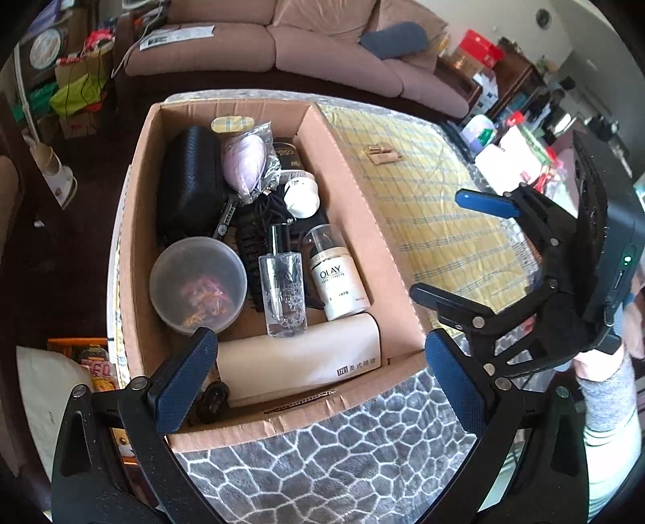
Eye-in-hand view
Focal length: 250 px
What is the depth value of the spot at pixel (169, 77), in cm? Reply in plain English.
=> The spot at pixel (169, 77) sits 61.1 cm from the camera.
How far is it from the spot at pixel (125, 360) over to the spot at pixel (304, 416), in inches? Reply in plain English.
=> Between the spot at pixel (125, 360) and the spot at pixel (304, 416), the distance is 7.3 in.
